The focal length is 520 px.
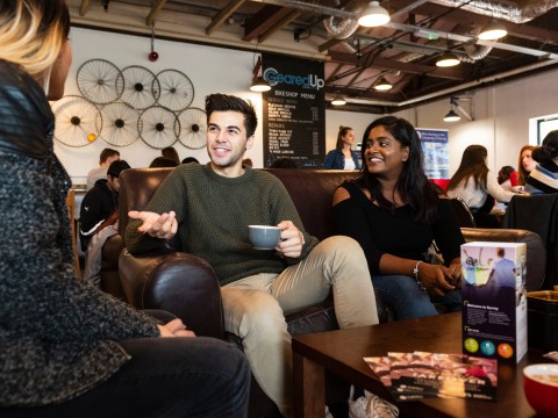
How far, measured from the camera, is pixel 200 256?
2.07 meters

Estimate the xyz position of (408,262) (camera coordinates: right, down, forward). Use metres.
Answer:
(0.52, 0.22, 2.12)

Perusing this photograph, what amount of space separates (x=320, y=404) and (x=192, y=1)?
20.5ft

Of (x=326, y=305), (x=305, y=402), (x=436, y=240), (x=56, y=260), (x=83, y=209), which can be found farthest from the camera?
(x=83, y=209)

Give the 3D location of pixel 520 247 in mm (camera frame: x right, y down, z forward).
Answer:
(528, 85, 1143)

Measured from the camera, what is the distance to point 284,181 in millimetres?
2596

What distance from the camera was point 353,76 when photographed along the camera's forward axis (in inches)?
401

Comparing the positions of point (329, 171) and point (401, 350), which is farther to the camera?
point (329, 171)

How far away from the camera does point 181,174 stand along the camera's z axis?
213 cm

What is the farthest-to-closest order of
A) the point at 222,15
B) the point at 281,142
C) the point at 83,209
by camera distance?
the point at 281,142 → the point at 222,15 → the point at 83,209

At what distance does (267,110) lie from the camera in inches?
285

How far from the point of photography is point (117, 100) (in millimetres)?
6378

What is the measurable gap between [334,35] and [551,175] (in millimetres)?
3085

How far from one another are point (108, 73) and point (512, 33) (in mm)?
5167

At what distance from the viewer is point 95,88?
624cm

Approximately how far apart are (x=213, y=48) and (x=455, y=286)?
18.9 ft

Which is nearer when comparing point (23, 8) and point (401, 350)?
point (23, 8)

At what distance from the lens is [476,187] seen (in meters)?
4.72

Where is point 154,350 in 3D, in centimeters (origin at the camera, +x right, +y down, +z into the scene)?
(-21, 24, 89)

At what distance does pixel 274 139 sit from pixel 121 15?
249 centimetres

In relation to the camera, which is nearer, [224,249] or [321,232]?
[224,249]

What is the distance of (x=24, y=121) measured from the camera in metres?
0.77

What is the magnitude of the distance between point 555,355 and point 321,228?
155cm
